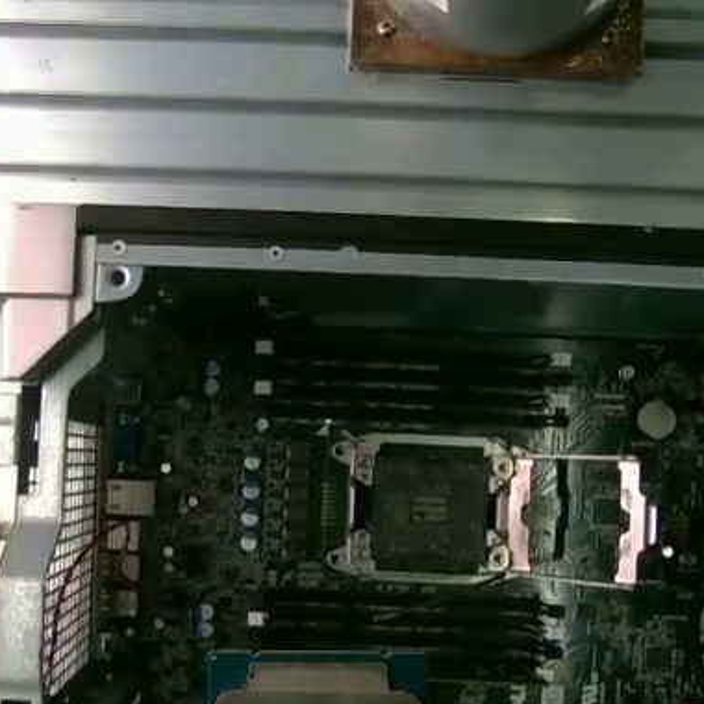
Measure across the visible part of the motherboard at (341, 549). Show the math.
Actual span: about 29.3 cm
Edge pixels: (105, 521), (677, 591)
Span in the image = sqrt((677 - 105)^2 + (591 - 521)^2) = 576 px
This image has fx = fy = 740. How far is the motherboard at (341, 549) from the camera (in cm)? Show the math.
Distance = focal length * actual span / span in the image = 740 * 29.3 / 576 = 37.6 cm
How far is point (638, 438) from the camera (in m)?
0.377
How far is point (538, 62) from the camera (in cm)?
39.4
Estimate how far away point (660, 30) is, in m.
0.400
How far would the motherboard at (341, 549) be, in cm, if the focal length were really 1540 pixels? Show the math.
Distance = focal length * actual span / span in the image = 1540 * 29.3 / 576 = 78.3 cm
